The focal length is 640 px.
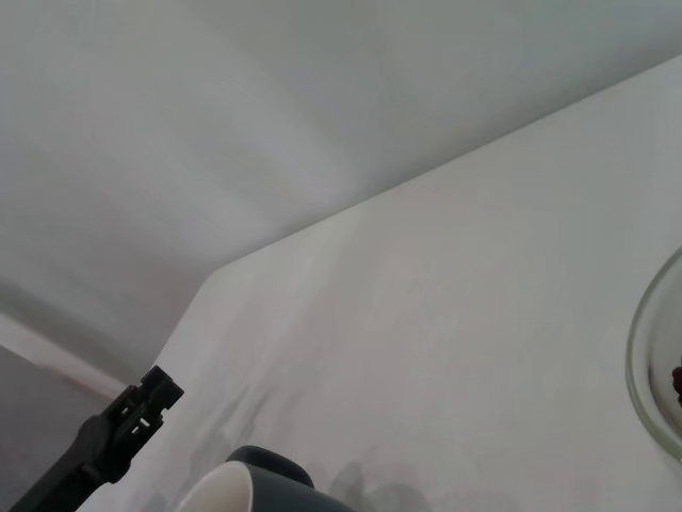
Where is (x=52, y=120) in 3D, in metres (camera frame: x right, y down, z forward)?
(-0.307, -0.143, 0.678)

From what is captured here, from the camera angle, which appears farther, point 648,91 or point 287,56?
point 287,56

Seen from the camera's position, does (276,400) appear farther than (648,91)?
Yes

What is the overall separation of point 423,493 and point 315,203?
1.235 ft

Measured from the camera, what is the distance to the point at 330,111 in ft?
1.797

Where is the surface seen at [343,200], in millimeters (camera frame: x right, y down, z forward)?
(-5, -57, 637)

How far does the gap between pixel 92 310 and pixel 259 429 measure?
674 millimetres

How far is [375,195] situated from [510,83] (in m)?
0.184

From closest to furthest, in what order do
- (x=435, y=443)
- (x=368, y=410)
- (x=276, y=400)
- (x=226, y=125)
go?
1. (x=435, y=443)
2. (x=368, y=410)
3. (x=276, y=400)
4. (x=226, y=125)

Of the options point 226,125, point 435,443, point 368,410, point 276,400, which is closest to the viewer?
point 435,443

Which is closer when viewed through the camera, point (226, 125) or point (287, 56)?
point (287, 56)

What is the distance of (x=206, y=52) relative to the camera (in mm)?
538

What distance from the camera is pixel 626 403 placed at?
27.6cm

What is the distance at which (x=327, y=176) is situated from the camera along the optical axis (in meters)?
0.615

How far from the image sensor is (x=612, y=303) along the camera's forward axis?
0.313 m

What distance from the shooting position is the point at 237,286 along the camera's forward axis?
2.473 ft

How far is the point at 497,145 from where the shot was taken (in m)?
0.489

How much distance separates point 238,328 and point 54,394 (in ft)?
3.100

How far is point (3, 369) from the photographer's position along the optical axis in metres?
1.369

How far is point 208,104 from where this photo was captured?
23.10 inches

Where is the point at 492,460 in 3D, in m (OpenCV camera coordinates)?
(0.069, 0.096, 0.309)

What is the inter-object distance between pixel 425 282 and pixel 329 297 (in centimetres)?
12.4

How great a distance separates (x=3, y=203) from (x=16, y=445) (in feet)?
2.262
